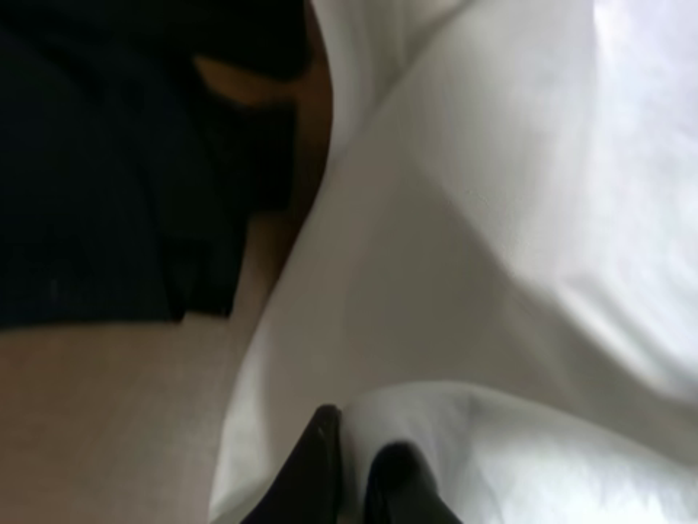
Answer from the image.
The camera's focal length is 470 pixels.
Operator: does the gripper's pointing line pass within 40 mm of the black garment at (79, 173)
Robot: no
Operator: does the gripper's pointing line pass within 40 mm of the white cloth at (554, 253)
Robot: no
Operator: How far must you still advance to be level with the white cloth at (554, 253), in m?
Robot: approx. 0.126 m
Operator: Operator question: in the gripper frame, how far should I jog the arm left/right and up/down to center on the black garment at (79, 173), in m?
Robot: 0.097 m left, 0.027 m up
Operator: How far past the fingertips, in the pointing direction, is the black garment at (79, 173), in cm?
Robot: approx. 9.4 cm
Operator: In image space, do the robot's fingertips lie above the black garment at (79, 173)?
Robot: no
